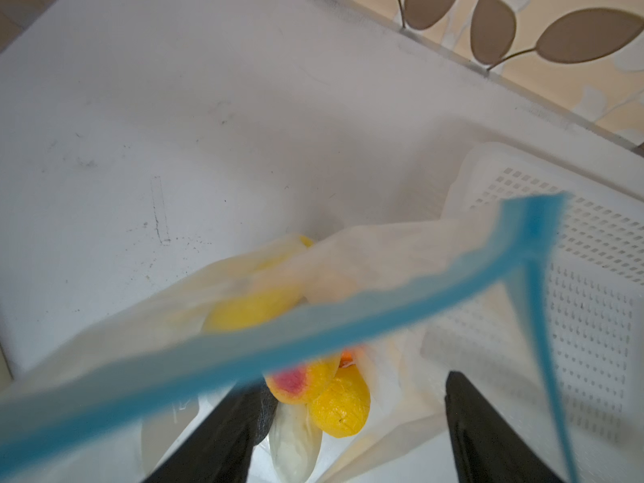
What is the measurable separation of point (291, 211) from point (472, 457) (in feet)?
1.05

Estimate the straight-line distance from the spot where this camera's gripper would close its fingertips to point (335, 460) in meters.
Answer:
0.27

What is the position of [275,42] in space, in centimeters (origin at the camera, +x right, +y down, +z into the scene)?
(-7.2, -29.3, 42.8)

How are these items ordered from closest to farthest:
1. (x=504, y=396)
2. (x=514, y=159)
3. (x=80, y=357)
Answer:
(x=514, y=159), (x=504, y=396), (x=80, y=357)

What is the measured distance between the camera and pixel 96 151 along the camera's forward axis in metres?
0.39

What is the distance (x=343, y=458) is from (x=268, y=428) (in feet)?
0.36

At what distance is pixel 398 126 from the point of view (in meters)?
0.39

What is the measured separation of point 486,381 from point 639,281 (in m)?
0.24

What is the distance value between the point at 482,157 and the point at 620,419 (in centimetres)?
34.3

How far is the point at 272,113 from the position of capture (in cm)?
39.9

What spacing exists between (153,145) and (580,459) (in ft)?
2.12

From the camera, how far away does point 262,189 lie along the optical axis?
37.3cm

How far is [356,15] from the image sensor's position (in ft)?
1.44

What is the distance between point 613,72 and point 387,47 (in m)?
0.33

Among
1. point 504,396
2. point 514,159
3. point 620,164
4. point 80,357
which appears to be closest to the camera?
point 514,159

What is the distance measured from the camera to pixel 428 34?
0.44 meters

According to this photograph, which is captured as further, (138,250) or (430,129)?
(430,129)

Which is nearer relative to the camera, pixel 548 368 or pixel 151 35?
pixel 548 368

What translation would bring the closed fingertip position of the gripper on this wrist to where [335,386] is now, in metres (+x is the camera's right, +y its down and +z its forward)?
(0.001, 0.065, 0.133)

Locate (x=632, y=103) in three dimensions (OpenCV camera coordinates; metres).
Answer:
(0.471, -0.196, 0.350)

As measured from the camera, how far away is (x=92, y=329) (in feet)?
1.11

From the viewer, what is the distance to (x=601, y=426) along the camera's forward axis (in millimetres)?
289

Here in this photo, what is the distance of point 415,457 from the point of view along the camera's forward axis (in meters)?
0.30

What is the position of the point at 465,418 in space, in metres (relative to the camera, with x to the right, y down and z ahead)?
(0.040, 0.046, 0.072)

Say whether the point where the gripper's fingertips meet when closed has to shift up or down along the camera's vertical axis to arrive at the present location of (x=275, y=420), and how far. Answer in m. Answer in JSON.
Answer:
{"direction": "down", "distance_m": 0.097}

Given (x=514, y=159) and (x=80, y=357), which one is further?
(x=80, y=357)

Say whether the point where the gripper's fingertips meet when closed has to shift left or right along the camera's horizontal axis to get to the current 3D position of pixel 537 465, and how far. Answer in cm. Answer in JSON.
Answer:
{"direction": "right", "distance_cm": 3.8}
